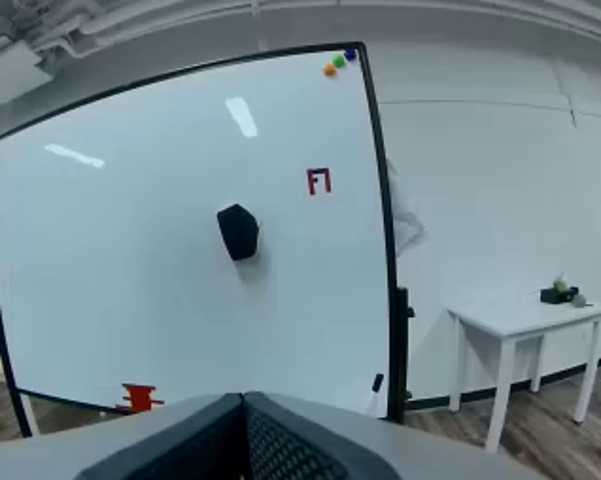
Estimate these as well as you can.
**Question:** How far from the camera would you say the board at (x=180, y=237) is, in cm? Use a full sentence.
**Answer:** The board at (x=180, y=237) appears at a camera distance of 62.2 cm.

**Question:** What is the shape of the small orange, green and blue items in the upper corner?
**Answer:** They are round.

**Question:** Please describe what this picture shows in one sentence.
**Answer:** A wide-angle view from above a dark gripper shows a whiteboard with a few items attached to it, standing in a white-walled room beside a small table.

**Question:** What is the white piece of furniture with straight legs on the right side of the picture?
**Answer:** A table.

